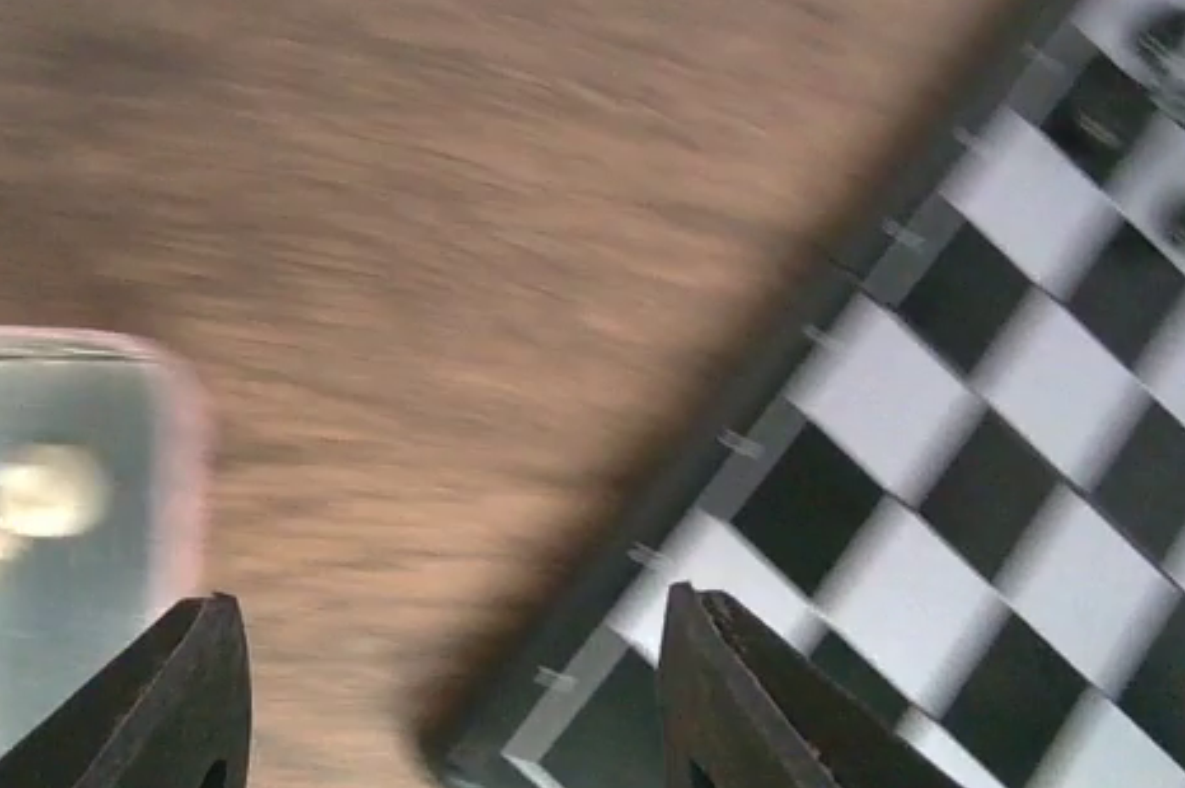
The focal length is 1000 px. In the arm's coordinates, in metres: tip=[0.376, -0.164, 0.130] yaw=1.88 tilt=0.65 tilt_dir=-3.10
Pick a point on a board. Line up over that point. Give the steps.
Board: at (967, 479)
Spot straight below the gripper: (345, 558)
Error right in the picture ≈ 0.138 m
Error up in the picture ≈ 0.015 m
Picture right, in the arm's axes = (cos(yaw), sin(yaw)) = (cos(1.88), sin(1.88)) = (-0.304, 0.953)
Picture up, in the arm's axes = (-sin(yaw), cos(yaw)) = (-0.953, -0.304)
Move = error right · picture right + error up · picture up = 0.138 · (-0.304, 0.953) + 0.015 · (-0.953, -0.304) = (-0.056, 0.127) m
New position = tip + move = (0.376, -0.164) + (-0.056, 0.127) = (0.320, -0.037) m
Length of the move = √((-0.056)² + 0.127²) = 0.139 m
Lined up before moving (within 0.02 m)? 0.139 ≥ 0.02, so no
